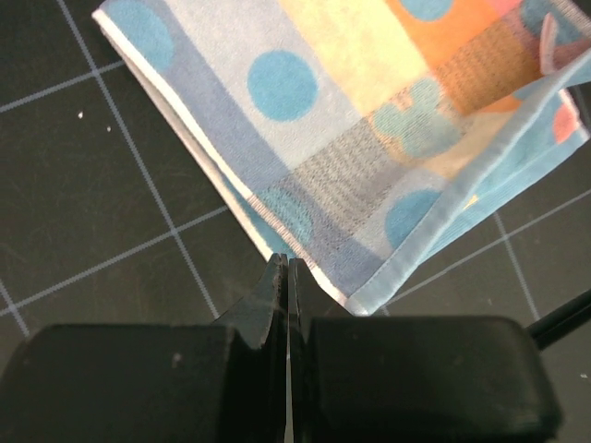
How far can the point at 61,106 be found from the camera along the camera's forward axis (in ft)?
0.714

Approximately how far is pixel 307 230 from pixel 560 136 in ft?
0.687

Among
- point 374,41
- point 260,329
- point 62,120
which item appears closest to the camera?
point 260,329

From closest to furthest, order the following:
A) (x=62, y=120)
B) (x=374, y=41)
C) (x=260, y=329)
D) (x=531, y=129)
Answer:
1. (x=260, y=329)
2. (x=62, y=120)
3. (x=374, y=41)
4. (x=531, y=129)

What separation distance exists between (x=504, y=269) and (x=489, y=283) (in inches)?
0.65

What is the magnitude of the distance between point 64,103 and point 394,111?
0.211m

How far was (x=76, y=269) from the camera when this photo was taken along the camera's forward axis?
0.221 m

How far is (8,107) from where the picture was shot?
21.3cm

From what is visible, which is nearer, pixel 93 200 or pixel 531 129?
pixel 93 200

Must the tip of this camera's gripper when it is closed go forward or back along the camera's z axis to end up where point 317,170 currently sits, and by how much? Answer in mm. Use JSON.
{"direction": "forward", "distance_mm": 95}

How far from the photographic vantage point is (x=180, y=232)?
0.757ft

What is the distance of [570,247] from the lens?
280 mm

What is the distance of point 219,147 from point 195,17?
0.082 m

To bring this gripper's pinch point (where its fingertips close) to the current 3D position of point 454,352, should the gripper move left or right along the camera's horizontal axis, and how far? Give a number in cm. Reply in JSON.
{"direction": "right", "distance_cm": 1.8}

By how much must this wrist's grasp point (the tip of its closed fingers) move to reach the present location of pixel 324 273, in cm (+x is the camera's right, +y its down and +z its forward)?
(2.2, 1.5, 9.0)

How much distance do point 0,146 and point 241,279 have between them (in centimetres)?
16.4

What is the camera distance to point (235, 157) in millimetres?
235

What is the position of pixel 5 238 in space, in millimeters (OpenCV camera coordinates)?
(-174, 9, 214)

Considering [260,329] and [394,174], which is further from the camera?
[394,174]

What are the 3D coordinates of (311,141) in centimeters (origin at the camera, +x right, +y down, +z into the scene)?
(1.0, -5.5, 24.2)

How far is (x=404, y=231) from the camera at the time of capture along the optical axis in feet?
0.786

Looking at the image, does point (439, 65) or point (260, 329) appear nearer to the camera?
point (260, 329)

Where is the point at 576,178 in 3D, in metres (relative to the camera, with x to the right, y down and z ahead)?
(0.219, -0.035, 0.280)

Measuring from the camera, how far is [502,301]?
10.67 inches

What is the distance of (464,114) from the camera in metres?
0.255

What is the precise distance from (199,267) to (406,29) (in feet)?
0.694

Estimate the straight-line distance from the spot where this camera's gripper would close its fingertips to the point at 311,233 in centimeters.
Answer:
9.4
